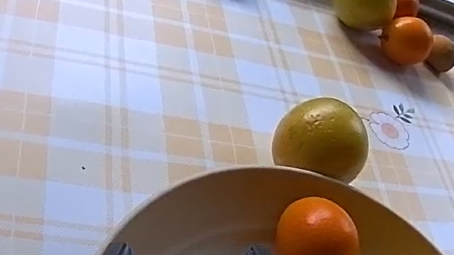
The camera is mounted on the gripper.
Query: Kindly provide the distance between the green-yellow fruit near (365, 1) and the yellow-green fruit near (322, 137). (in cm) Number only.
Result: 17.2
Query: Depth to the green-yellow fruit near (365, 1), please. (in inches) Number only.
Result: 15.4
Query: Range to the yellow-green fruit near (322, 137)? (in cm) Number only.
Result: 26.1
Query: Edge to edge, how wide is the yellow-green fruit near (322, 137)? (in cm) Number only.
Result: 4.5
